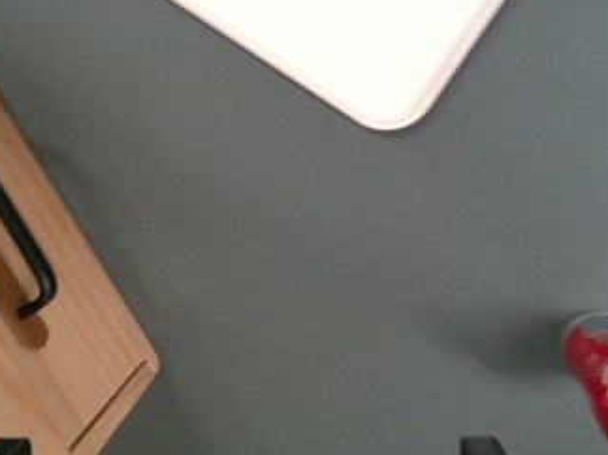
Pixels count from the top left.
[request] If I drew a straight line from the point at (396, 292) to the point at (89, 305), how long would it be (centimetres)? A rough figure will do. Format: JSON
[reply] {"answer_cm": 23}
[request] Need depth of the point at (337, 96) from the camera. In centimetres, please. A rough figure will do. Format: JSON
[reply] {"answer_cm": 53}
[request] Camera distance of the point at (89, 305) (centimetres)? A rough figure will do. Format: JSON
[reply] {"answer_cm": 54}
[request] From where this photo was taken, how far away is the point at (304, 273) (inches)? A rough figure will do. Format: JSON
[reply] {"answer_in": 22}
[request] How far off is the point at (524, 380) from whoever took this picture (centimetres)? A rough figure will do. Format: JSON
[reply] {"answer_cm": 57}
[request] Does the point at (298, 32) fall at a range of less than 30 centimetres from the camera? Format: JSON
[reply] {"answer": false}
